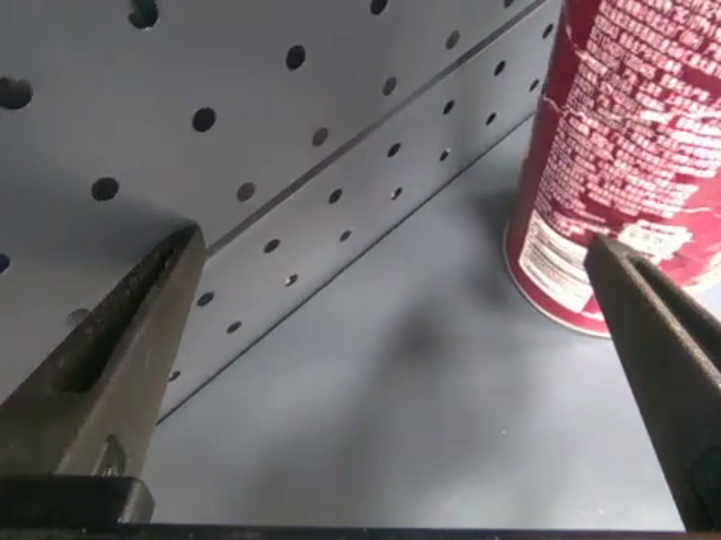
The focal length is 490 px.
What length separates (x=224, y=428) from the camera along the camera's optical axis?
15.7cm

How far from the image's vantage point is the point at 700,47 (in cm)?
8.7

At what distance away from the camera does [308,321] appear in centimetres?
17.2

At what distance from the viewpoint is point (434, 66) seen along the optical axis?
0.148m

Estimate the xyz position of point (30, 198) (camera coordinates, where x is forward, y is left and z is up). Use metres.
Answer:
(0.090, 0.061, 0.013)

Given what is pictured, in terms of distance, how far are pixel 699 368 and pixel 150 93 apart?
0.110 m

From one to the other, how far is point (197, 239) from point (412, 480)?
92 millimetres

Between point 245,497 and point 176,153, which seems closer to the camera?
point 176,153

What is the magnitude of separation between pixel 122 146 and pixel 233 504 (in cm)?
10.8

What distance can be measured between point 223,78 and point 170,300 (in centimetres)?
4.7

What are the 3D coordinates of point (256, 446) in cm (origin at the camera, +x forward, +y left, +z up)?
(15.4, 3.3, -5.5)

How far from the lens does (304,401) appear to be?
15.9 cm

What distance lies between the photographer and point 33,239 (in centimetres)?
9.5

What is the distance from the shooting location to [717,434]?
0.079 metres

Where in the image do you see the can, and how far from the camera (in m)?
(670, 135), 0.100 m

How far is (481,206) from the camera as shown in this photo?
0.637 feet

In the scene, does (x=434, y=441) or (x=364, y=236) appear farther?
(x=364, y=236)

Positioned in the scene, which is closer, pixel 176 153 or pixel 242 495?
pixel 176 153
